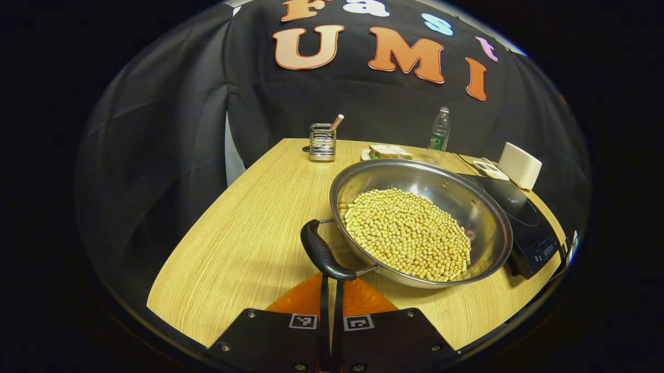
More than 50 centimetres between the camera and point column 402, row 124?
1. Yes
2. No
1

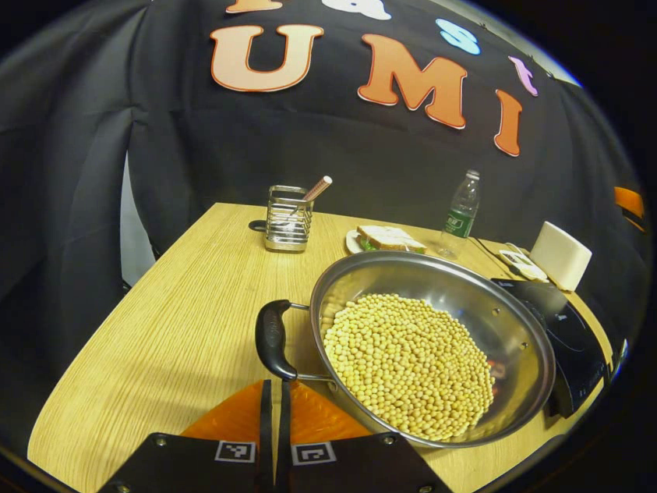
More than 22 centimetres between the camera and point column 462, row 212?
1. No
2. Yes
2

